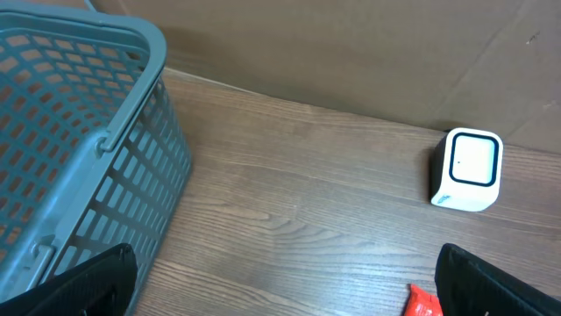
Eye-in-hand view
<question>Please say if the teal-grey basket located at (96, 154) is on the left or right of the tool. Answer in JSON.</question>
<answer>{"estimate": "left"}</answer>
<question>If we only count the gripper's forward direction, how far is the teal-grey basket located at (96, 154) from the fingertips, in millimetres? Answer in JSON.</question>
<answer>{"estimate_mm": 179}</answer>
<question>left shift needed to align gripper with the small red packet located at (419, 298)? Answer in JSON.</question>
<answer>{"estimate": false}</answer>
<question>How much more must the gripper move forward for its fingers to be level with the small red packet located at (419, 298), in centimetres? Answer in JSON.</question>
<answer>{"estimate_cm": 22.9}</answer>
